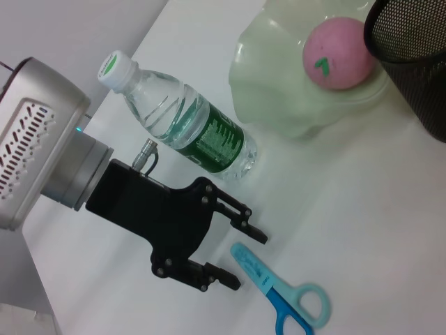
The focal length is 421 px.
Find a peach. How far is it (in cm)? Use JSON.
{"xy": [339, 53], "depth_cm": 37.0}
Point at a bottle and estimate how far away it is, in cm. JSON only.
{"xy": [187, 122], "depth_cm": 39.1}
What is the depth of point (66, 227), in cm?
67.6
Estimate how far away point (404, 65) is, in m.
0.252
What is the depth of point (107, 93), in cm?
86.3
